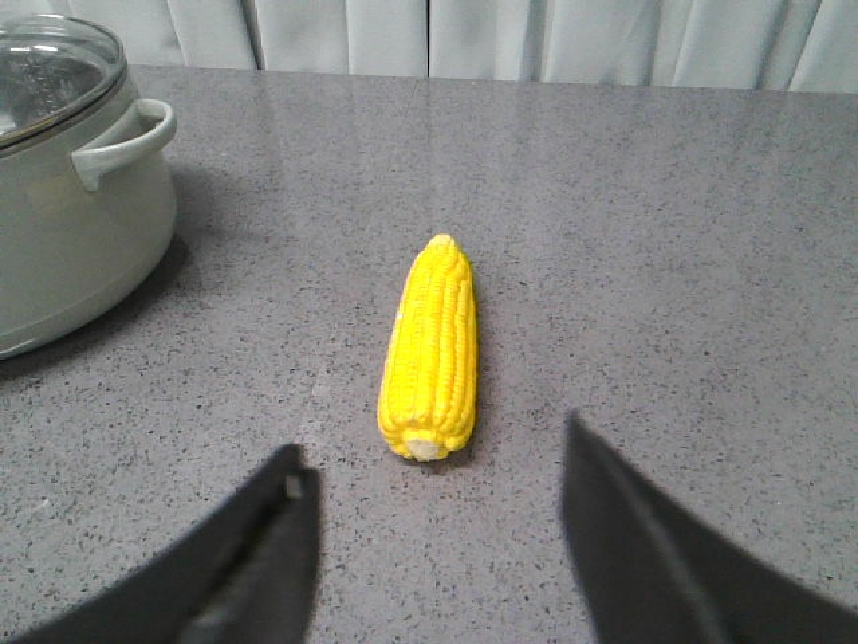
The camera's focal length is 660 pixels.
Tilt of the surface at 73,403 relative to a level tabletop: 0 degrees
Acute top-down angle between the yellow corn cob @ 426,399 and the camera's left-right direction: 87 degrees
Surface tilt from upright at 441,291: 84 degrees
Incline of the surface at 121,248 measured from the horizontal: 90 degrees
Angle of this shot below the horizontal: 42 degrees
